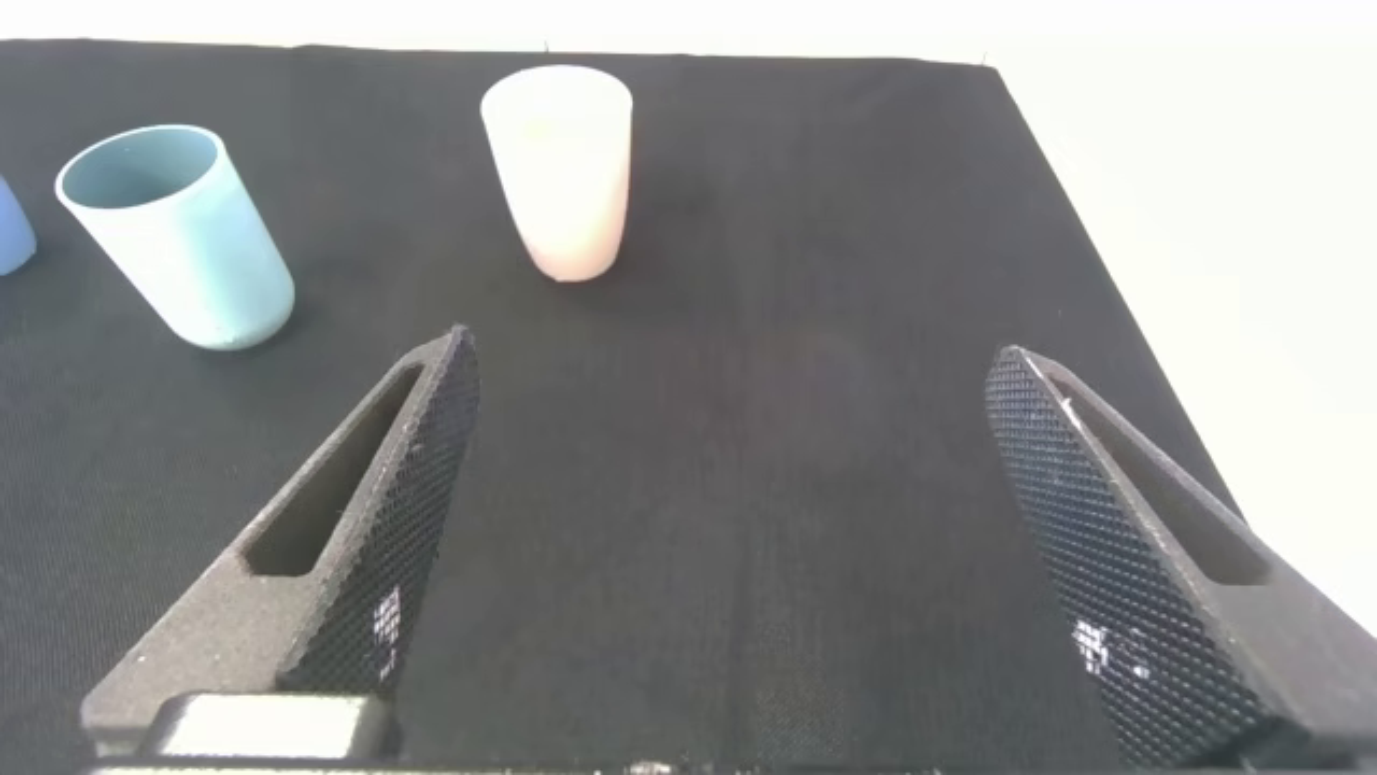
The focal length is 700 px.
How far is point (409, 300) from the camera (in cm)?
45.9
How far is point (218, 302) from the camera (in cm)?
38.8
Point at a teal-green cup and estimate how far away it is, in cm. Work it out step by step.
Location: (177, 233)
Edges: (132, 282), (244, 184)
Apparent size = √((244 − 132)² + (282 − 184)²) = 149 px
Actual size ≈ 7.6 cm
Depth = focal length × actual size / apparent size = 700 × 7.6 / 149 = 35.7 cm
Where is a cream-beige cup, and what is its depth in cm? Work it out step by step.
Location: (562, 166)
Edges: (556, 65), (556, 280)
Apparent size = 280 − 65 = 215 px
Actual size ≈ 12.7 cm
Depth = focal length × actual size / apparent size = 700 × 12.7 / 215 = 41.3 cm
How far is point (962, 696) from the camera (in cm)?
30.1
